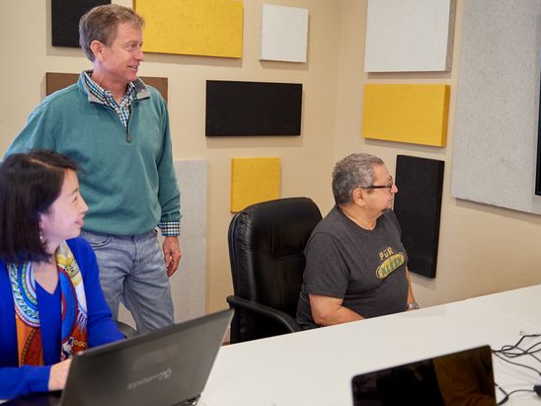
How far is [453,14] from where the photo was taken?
2.98 m

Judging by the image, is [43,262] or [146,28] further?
[146,28]

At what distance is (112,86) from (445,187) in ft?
5.64

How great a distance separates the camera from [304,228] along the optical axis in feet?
8.10

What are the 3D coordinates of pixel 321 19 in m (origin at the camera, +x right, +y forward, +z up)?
(0.30, 3.67, 1.09)

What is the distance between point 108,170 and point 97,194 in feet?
0.30

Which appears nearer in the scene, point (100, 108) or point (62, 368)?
point (62, 368)

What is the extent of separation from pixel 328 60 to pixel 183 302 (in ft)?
5.46

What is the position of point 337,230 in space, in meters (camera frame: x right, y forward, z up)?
(0.23, 2.19, -0.10)

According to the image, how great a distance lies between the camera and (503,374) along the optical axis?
1.70 meters

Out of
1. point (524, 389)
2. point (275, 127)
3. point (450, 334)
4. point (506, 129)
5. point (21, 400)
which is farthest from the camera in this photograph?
point (275, 127)

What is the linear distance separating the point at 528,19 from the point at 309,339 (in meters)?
1.71

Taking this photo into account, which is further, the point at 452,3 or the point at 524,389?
the point at 452,3

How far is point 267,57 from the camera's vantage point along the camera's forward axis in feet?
11.4

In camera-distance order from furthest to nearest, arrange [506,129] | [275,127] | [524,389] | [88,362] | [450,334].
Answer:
[275,127]
[506,129]
[450,334]
[524,389]
[88,362]

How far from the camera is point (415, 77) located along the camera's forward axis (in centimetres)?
323

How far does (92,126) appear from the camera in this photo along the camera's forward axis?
85.8 inches

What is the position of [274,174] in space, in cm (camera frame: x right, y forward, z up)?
(3, 364, 17)

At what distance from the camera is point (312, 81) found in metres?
3.71

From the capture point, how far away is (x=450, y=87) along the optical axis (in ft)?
9.95

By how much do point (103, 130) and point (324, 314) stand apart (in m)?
1.00

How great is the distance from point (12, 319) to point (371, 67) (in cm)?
250

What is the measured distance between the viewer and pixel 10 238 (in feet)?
4.80
